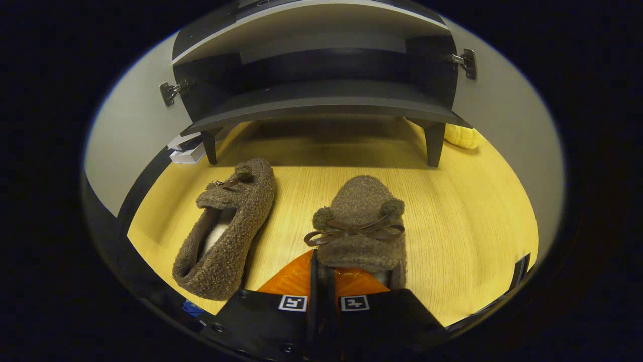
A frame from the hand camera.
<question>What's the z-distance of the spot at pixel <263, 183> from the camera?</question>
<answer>191 millimeters</answer>
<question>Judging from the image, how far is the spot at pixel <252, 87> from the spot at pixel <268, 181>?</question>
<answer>414 millimeters</answer>
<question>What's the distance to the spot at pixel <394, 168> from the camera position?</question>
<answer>246 millimeters</answer>
